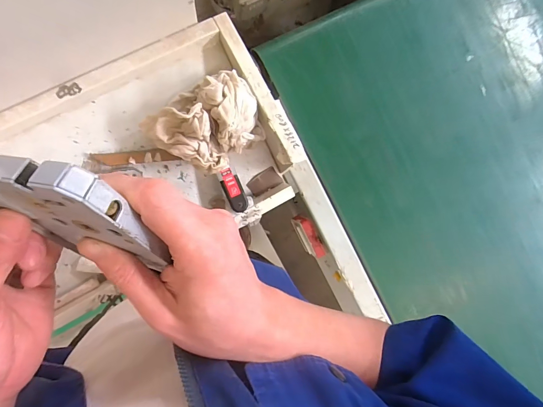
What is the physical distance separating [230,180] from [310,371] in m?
0.276

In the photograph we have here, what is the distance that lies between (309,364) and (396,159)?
0.576 meters

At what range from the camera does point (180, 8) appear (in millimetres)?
368

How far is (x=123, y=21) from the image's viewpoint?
1.094 feet

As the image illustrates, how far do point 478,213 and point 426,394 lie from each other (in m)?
0.624

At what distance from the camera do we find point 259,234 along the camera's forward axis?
1.438 meters

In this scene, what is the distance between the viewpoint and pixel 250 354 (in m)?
0.222

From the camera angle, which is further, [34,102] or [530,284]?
[530,284]

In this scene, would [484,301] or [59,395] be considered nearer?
[59,395]

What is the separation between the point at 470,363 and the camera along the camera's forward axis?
0.851 ft

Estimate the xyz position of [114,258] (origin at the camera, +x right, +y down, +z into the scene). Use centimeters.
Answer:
(-9.1, 3.2, 19.3)

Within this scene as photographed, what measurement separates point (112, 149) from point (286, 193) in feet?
0.778

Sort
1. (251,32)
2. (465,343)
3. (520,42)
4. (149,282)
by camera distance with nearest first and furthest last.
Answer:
(149,282) < (465,343) < (520,42) < (251,32)

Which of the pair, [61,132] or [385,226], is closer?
[61,132]

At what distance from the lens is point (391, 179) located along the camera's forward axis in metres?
0.712

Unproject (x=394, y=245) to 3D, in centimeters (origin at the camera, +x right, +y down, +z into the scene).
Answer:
(26.7, 9.2, 72.4)

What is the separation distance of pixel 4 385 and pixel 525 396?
0.349 m

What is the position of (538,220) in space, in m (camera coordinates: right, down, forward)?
(0.612, 0.039, 0.768)

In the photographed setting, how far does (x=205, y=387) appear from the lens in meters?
0.202

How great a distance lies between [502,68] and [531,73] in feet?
0.331

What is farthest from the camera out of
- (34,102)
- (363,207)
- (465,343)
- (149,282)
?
(363,207)

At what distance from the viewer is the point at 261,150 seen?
0.479 metres

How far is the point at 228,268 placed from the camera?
191 millimetres
